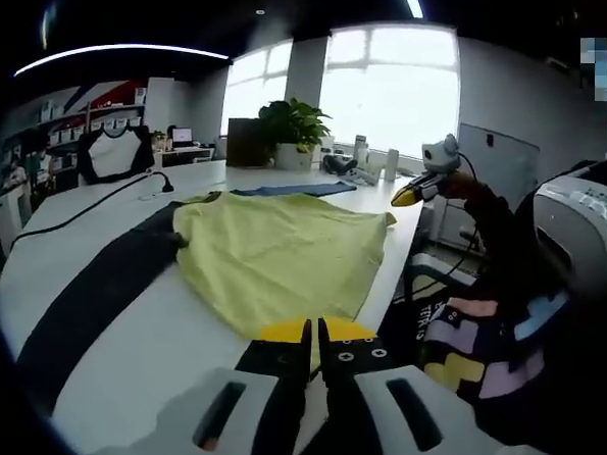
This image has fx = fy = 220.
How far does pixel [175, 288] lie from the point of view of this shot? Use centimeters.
Roughly 19.0 centimeters.
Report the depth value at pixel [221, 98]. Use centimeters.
It's roughly 371.1 centimeters from the lens.
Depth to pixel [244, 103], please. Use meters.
Roughly 3.417 meters.
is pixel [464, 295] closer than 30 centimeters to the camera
Yes.
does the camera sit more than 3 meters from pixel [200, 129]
Yes.
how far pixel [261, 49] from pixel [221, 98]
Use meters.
Somewhere around 1.386 meters.
